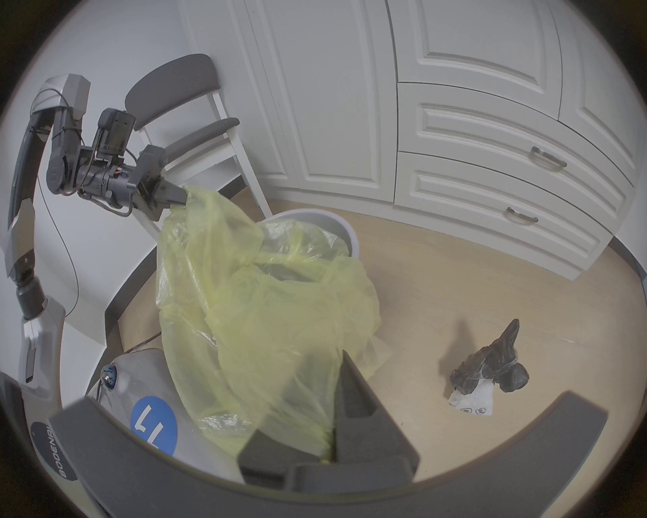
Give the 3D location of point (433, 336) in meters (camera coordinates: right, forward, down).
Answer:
(0.258, 0.349, 0.179)

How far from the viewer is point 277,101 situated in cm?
44.5

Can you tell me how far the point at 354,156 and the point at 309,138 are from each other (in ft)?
0.552

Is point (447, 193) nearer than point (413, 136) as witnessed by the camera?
No

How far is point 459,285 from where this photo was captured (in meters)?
0.410

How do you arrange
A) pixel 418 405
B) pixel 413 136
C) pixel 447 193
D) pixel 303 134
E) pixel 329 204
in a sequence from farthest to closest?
pixel 329 204 > pixel 303 134 > pixel 447 193 > pixel 413 136 > pixel 418 405

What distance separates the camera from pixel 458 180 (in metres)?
0.378

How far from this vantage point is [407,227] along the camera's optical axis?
0.591 m

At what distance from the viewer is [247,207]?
0.891 meters

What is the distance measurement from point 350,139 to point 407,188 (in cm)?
22.8

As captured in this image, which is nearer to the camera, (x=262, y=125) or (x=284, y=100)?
(x=284, y=100)

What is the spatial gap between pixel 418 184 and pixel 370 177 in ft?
0.503

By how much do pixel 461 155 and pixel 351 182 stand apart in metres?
0.353

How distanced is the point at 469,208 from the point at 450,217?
0.238 feet

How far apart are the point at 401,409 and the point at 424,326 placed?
19.4cm

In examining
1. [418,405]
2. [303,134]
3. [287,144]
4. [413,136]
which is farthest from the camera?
[287,144]

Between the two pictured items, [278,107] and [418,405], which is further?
[278,107]

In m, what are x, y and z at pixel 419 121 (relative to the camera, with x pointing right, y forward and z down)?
(0.235, 0.324, -0.338)

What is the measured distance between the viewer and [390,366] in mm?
331

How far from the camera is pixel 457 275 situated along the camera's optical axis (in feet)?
1.418

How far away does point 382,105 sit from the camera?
0.339 metres

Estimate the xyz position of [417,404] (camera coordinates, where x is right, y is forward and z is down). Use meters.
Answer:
(0.193, 0.266, 0.295)

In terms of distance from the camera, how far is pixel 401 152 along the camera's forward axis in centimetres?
41.3
